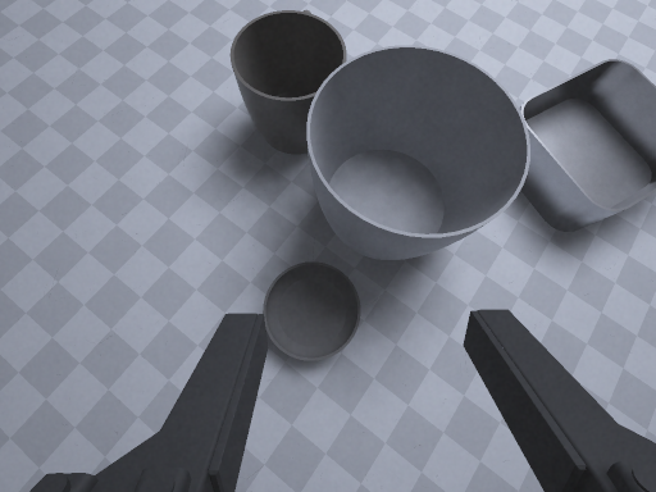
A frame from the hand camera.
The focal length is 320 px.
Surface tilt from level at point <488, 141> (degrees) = 85
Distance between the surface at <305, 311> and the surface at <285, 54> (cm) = 25.3
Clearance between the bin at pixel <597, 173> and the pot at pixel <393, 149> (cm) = 6.3
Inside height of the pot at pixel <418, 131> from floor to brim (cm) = 11.0
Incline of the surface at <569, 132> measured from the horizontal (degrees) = 0
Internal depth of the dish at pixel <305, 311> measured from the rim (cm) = 1.7
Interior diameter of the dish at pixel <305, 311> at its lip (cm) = 7.9
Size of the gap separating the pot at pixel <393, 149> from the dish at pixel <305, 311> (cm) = 2.3
